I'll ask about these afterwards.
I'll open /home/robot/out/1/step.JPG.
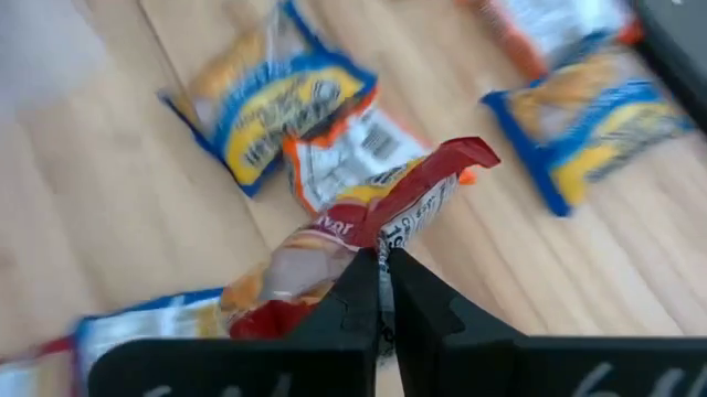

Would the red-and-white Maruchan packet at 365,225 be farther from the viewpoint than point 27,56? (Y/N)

N

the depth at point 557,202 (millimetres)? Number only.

289

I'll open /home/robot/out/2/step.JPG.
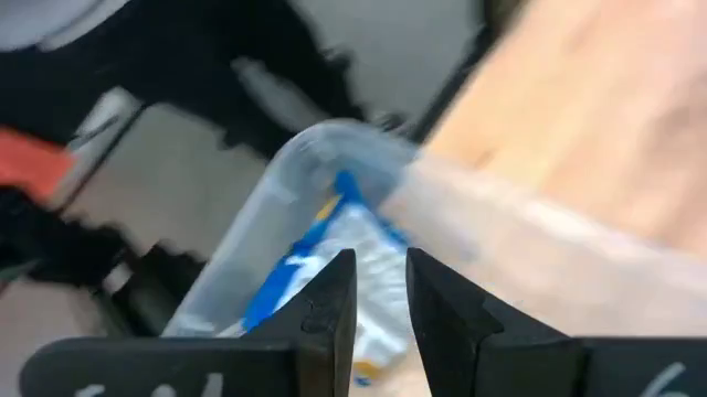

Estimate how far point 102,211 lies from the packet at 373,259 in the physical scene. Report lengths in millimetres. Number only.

1945

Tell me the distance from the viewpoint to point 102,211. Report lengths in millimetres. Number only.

1749

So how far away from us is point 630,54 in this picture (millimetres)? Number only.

292

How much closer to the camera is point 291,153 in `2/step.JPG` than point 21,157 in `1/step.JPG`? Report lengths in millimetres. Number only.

108

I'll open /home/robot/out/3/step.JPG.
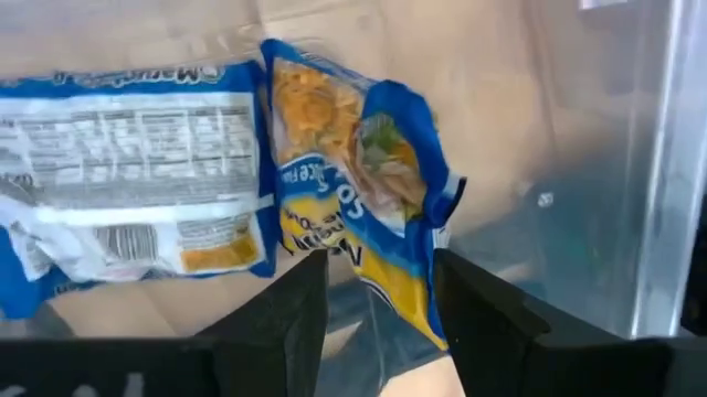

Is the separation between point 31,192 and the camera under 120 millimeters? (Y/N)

N

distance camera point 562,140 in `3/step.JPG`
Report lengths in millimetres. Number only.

219

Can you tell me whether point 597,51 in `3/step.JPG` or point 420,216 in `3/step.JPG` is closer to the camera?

point 420,216 in `3/step.JPG`

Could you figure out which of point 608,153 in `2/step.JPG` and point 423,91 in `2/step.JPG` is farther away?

point 423,91 in `2/step.JPG`

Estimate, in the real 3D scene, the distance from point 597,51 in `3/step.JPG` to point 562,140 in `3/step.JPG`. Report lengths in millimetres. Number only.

52

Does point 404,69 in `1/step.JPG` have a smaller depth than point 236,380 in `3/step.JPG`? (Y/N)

N

